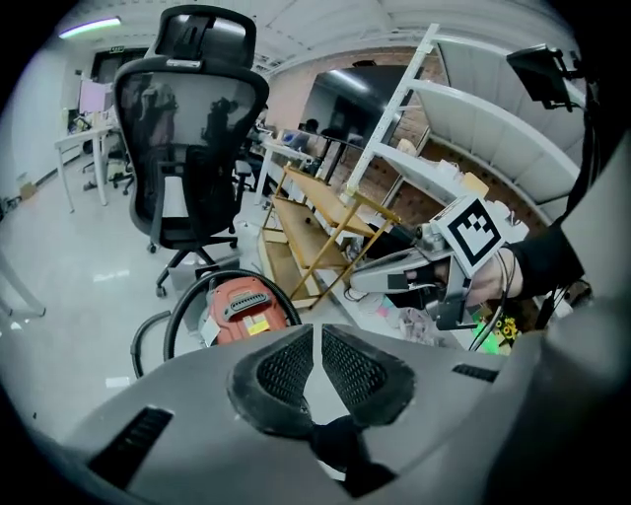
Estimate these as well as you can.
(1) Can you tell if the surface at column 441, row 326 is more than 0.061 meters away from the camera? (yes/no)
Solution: Yes.
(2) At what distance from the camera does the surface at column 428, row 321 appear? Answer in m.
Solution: About 0.893 meters.
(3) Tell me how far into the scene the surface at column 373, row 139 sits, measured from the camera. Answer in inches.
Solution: About 26.0 inches.
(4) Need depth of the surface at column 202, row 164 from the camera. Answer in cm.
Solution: About 41.8 centimeters.
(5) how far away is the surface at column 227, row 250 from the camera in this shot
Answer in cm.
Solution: About 106.7 centimeters.
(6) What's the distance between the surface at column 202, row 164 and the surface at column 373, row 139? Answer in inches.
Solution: About 32.0 inches.
